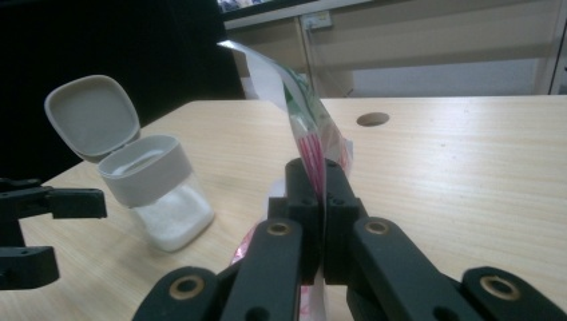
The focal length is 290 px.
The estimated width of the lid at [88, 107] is 0.075 meters.
